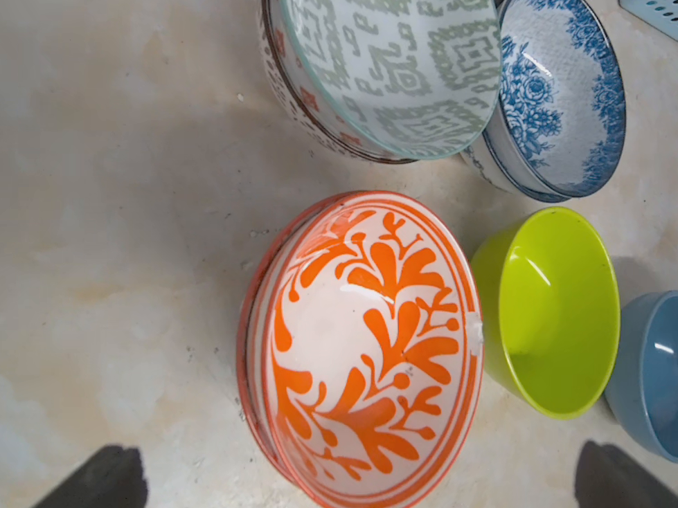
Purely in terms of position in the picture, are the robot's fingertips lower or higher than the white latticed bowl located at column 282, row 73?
In the picture, the robot's fingertips appear lower than the white latticed bowl located at column 282, row 73.
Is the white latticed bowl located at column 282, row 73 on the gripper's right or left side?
Left, that's it.
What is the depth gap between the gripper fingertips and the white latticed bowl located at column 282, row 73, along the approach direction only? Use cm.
The white latticed bowl located at column 282, row 73 is 12.1 cm ahead.
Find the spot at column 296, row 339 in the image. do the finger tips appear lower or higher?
The finger tips are lower in the image.
